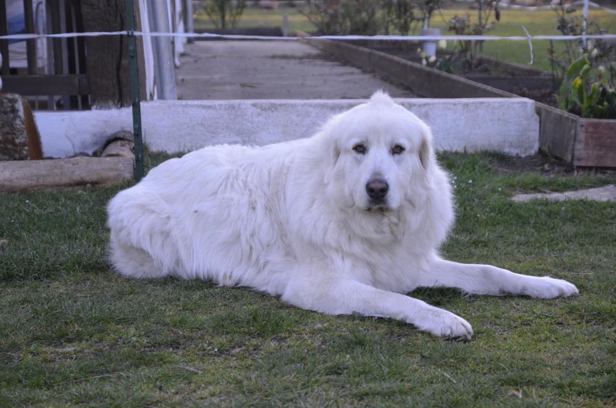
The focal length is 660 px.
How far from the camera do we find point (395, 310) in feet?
11.5

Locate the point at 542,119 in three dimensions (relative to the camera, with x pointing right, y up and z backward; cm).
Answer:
(259, 94, -725)

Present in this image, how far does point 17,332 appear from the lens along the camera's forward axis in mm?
3402

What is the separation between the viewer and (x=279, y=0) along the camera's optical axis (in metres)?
47.7

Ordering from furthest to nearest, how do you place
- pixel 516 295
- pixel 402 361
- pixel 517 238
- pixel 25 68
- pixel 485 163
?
1. pixel 25 68
2. pixel 485 163
3. pixel 517 238
4. pixel 516 295
5. pixel 402 361

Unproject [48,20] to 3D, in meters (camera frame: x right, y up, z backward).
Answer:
(-3.99, 2.81, -10.09)

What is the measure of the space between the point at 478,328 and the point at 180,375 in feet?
5.01

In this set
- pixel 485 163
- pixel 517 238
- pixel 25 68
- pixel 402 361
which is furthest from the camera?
pixel 25 68

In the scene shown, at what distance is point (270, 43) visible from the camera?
25.9 meters

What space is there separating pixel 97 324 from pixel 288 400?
4.41 feet

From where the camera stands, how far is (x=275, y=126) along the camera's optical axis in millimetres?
7172

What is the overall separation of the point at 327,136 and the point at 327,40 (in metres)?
17.8

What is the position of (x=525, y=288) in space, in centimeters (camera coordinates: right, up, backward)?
(128, -50, -386)

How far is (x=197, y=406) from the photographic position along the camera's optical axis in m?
2.64

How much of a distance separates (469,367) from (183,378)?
128 cm

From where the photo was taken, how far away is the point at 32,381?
113 inches

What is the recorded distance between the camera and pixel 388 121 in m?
3.68

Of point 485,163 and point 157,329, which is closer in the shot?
point 157,329

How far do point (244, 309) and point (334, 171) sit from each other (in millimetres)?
945

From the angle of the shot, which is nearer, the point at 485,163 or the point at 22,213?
the point at 22,213

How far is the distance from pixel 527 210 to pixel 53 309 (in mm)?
3801

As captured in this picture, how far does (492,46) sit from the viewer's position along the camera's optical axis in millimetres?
21047
